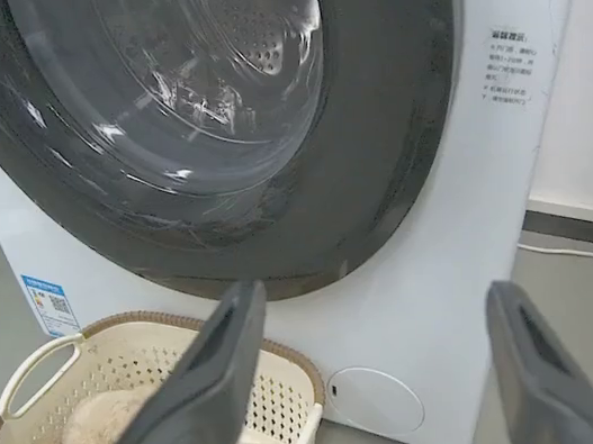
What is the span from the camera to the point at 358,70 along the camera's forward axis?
1.216 feet

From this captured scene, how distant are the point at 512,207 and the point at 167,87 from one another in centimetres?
34.1

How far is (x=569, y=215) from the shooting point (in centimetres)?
94.0

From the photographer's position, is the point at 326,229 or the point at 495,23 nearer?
the point at 495,23

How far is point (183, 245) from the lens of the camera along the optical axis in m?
0.525

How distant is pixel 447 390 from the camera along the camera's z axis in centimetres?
54.1

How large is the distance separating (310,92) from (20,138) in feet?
0.932

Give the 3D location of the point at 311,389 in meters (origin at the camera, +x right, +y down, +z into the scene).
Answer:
(0.014, 0.175, 0.573)

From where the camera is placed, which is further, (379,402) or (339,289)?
(379,402)

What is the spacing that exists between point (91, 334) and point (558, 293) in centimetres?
68.9

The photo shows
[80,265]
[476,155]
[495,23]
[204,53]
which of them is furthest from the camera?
[80,265]

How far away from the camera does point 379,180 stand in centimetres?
39.4

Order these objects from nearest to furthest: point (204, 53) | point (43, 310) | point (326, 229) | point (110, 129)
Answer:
point (326, 229) < point (204, 53) < point (110, 129) < point (43, 310)

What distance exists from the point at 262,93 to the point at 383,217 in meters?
0.176

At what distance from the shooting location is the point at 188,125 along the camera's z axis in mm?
563

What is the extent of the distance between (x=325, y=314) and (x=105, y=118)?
289 millimetres

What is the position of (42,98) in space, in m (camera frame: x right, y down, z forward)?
(-0.236, -0.115, 0.554)

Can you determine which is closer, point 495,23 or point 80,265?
point 495,23

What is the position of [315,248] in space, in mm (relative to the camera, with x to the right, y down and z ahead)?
(15, 22, 455)

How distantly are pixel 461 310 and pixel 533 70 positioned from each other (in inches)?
8.56

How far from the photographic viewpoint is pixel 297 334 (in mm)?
587

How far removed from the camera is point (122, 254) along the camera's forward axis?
571 mm

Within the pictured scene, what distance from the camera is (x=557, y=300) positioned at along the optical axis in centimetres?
84.2
